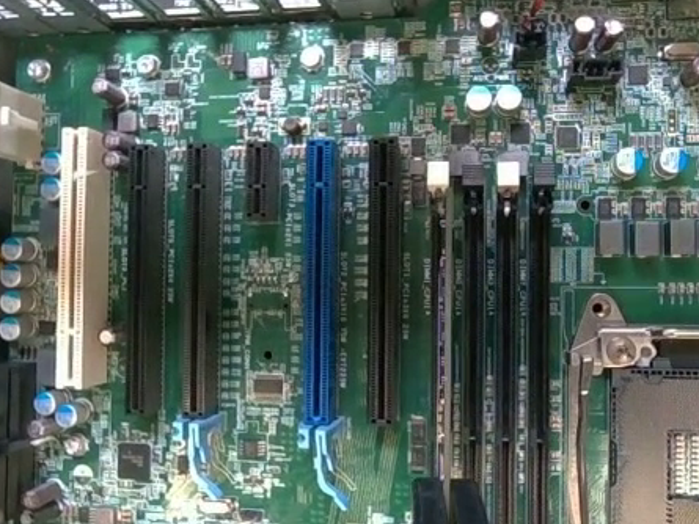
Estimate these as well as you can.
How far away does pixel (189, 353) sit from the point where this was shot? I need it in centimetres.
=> Around 20.8 cm.
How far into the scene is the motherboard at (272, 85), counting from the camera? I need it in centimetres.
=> Looks like 21.3 cm.
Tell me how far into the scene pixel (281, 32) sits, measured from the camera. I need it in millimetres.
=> The camera is 213 mm from pixel (281, 32).
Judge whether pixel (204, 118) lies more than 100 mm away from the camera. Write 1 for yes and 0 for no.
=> 1
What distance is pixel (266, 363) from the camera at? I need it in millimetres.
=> It's about 211 mm away.
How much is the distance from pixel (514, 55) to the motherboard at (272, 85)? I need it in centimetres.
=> It comes to 8.1 cm.
